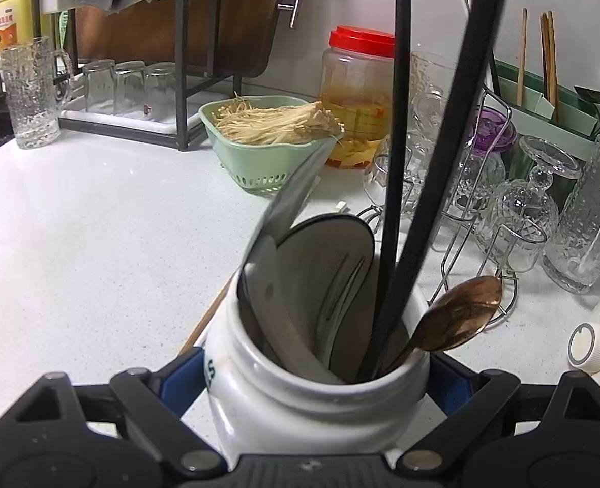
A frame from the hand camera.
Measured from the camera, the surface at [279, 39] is 48.9 cm away.
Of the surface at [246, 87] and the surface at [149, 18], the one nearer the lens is the surface at [149, 18].
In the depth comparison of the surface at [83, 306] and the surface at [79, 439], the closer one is the surface at [79, 439].
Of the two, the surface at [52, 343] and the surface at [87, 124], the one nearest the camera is the surface at [52, 343].
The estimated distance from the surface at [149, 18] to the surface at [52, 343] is 46.4 cm.
